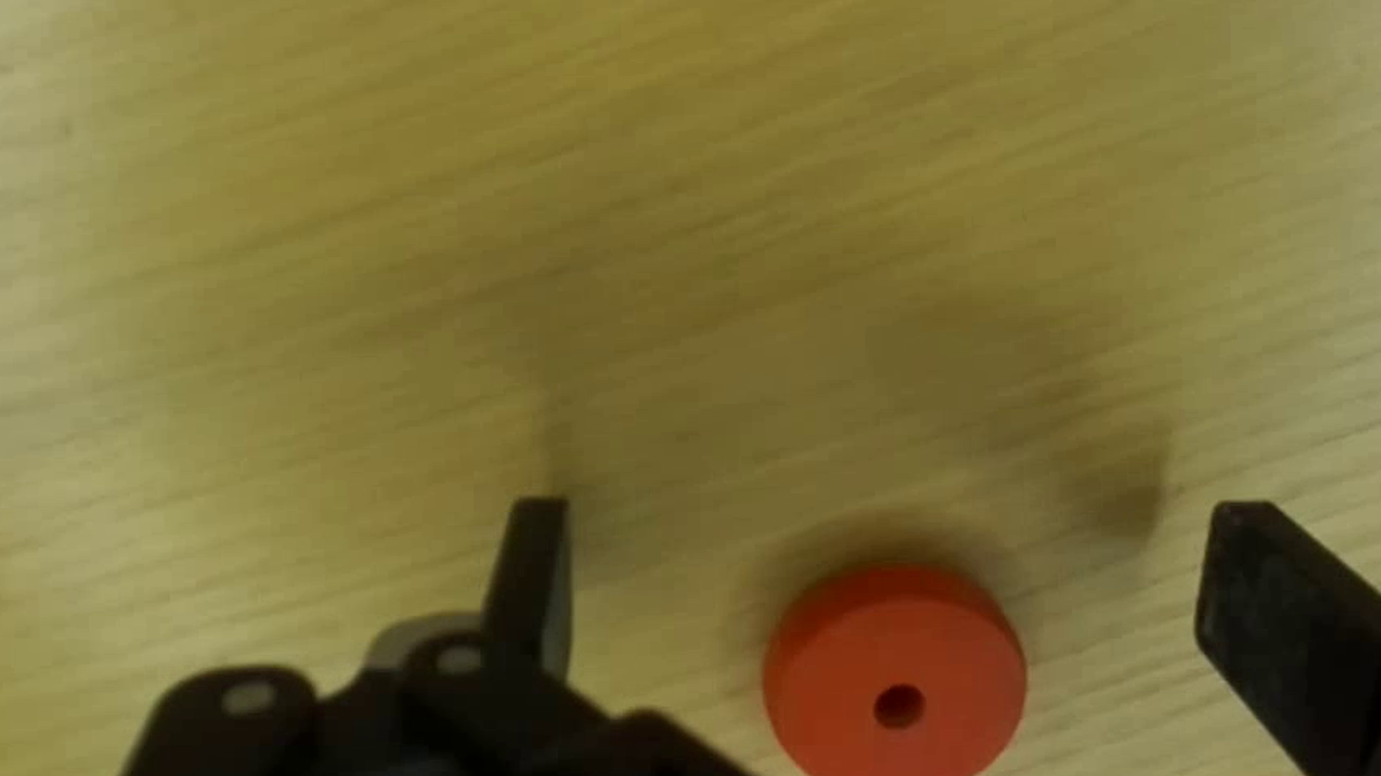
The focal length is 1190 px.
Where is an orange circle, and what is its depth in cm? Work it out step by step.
Position in the image: (895, 666)
Edges: (764, 682), (1026, 682)
Size in pixels = 1026 - 764 = 262 px
Real size ≈ 3.6 cm
Depth = focal length * real size / size in pixels = 1190 * 3.6 / 262 = 16.4 cm
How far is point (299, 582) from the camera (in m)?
0.166
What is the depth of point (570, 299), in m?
0.153
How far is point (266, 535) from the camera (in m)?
0.163
